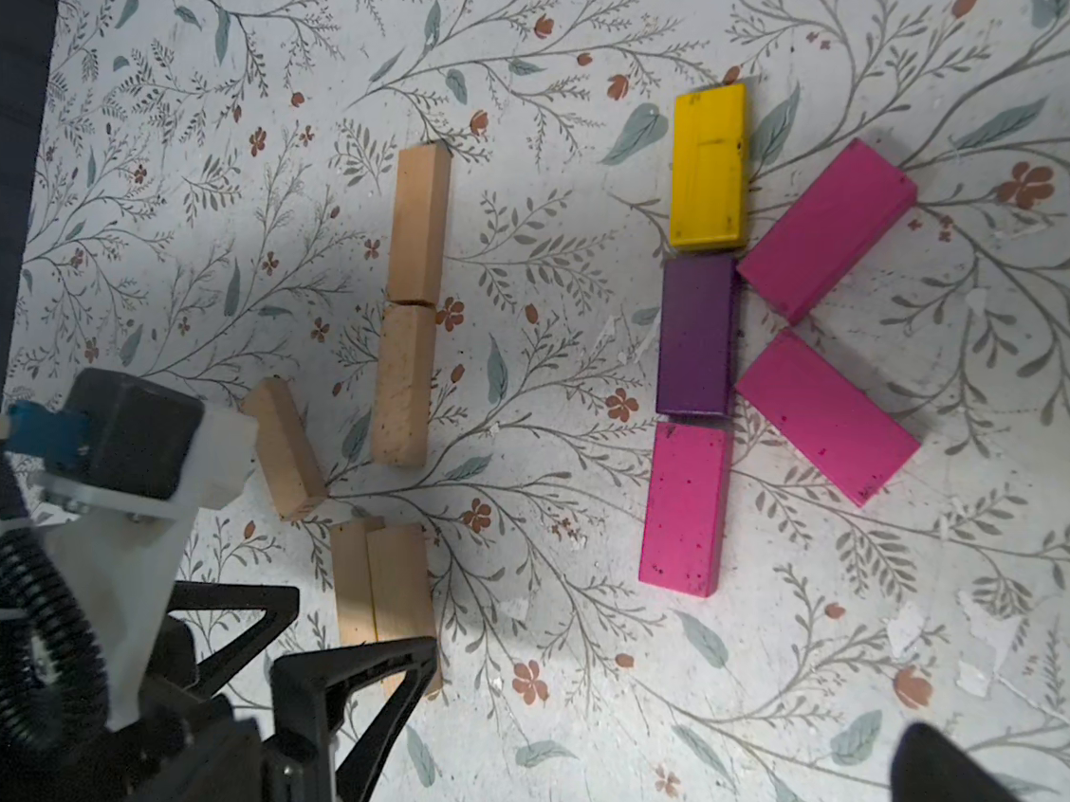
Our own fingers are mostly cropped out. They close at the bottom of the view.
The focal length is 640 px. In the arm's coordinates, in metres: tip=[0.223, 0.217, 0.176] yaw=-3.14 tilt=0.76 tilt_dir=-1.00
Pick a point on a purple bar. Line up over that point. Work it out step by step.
Purple bar: pixel (699, 275)
Going straight down, the gripper lands at: (783, 606)
Gap right in the image ≈ -0.025 m
Gap up in the image ≈ 0.120 m
Image right, in the arm's axes = (cos(yaw), sin(yaw)) = (cos(-3.14), sin(-3.14)) = (-1.000, -0.002)
Image up, in the arm's axes = (-sin(yaw), cos(yaw)) = (0.002, -1.000)
Move = gap right × image right + gap up × image up = -0.025 × (-1.000, -0.002) + 0.120 × (0.002, -1.000) = (0.025, -0.120) m
New position = tip + move = (0.223, 0.217) + (0.025, -0.120) = (0.248, 0.097) m
Length of the move = √(0.025² + (-0.120)²) = 0.123 m
Already lined up (within 0.02 m)? 0.123 ≥ 0.02, so no
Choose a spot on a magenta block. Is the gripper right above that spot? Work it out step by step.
Magenta block: pixel (857, 196)
Going straight down, the gripper lands at: (783, 606)
Gap right in the image ≈ 0.035 m
Gap up in the image ≈ 0.139 m
Image right, in the arm's axes = (cos(yaw), sin(yaw)) = (cos(-3.14), sin(-3.14)) = (-1.000, -0.002)
Image up, in the arm's axes = (-sin(yaw), cos(yaw)) = (0.002, -1.000)
Move = gap right × image right + gap up × image up = 0.035 × (-1.000, -0.002) + 0.139 × (0.002, -1.000) = (-0.035, -0.139) m
New position = tip + move = (0.223, 0.217) + (-0.035, -0.139) = (0.188, 0.078) m
Length of the move = √((-0.035)² + (-0.139)²) = 0.143 m
Lined up (within 0.02 m)? 0.143 ≥ 0.02, so no
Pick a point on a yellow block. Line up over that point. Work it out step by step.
Yellow block: pixel (712, 113)
Going straight down, the gripper lands at: (783, 606)
Gap right in the image ≈ -0.017 m
Gap up in the image ≈ 0.181 m
Image right, in the arm's axes = (cos(yaw), sin(yaw)) = (cos(-3.14), sin(-3.14)) = (-1.000, -0.002)
Image up, in the arm's axes = (-sin(yaw), cos(yaw)) = (0.002, -1.000)
Move = gap right × image right + gap up × image up = -0.017 × (-1.000, -0.002) + 0.181 × (0.002, -1.000) = (0.017, -0.181) m
New position = tip + move = (0.223, 0.217) + (0.017, -0.181) = (0.240, 0.036) m
Length of the move = √(0.017² + (-0.181)²) = 0.182 m
Already lined up (within 0.02 m)? 0.182 ≥ 0.02, so no
